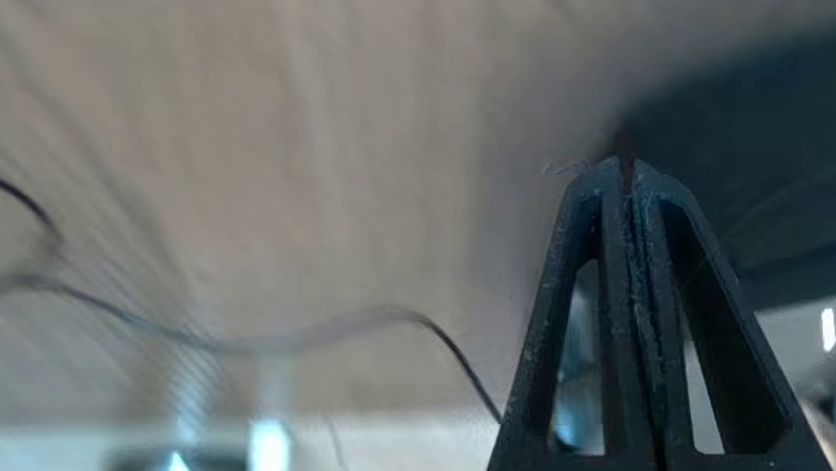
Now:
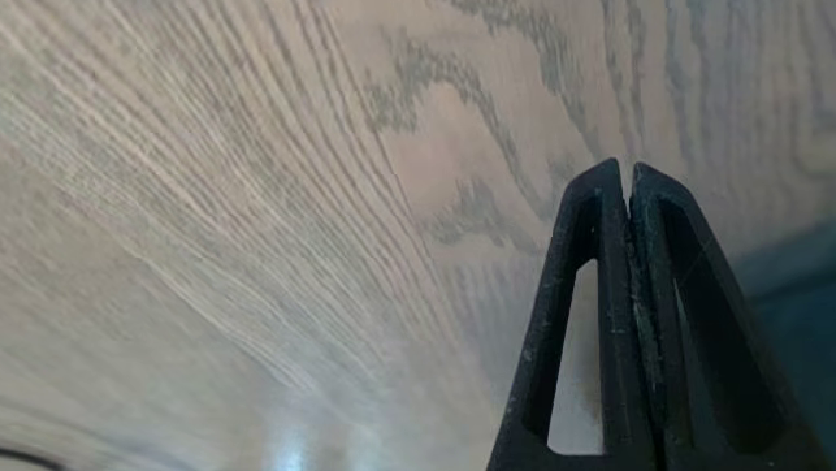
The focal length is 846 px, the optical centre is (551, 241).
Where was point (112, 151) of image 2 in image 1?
out of view
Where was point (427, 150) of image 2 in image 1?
out of view
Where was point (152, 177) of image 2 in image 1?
out of view
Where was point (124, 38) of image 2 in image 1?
out of view
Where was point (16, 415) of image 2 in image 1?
[53, 134]
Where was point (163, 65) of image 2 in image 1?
out of view
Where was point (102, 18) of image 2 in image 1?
out of view
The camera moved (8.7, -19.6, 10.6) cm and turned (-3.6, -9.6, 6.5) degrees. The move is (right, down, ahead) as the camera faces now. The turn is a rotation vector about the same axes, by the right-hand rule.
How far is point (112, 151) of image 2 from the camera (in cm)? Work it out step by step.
Same point in image 1: out of view, so can't triangulate
Estimated depth ≈ 31.1 cm
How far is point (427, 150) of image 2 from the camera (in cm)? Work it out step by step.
Same point in image 1: out of view, so can't triangulate
Estimated depth ≈ 33.9 cm
